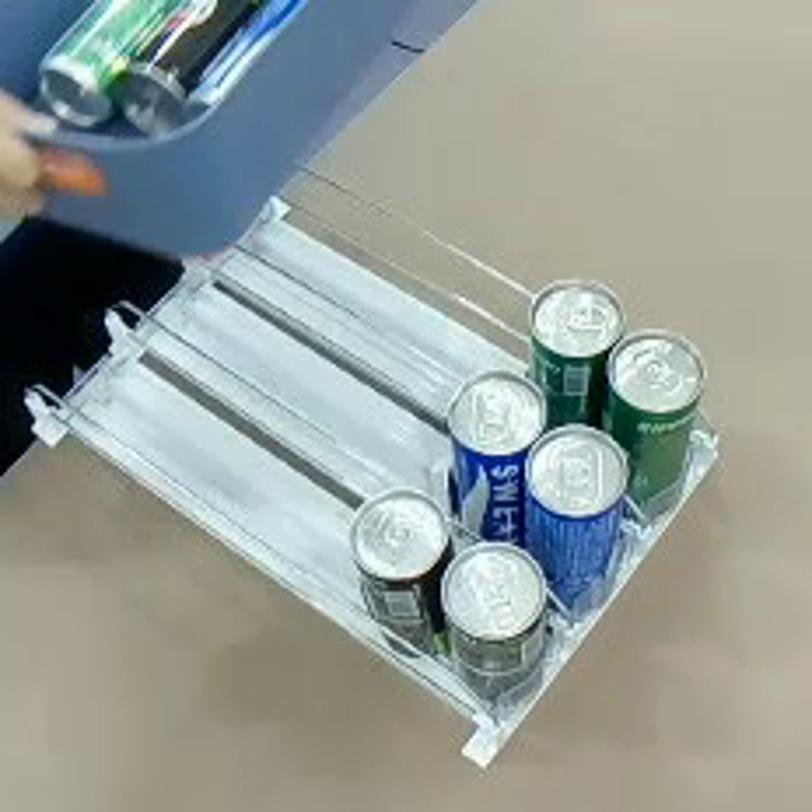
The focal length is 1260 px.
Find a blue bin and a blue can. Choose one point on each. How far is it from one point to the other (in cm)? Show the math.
Blue bin: pixel (180, 194), depth ≈ 62.0 cm
Blue can: pixel (575, 474), depth ≈ 62.8 cm
Difference across the image ≈ 24.6 cm
Depth difference = 62.8 - 62.0 = 0.8 cm
Distance = √(difference across the image² + depth difference²) = √(24.6² + 0.8²) = 24.6 cm
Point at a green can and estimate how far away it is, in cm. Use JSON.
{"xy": [652, 369], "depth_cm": 65.4}
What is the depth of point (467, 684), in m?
0.696
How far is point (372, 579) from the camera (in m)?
0.635
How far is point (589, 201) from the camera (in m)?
0.887
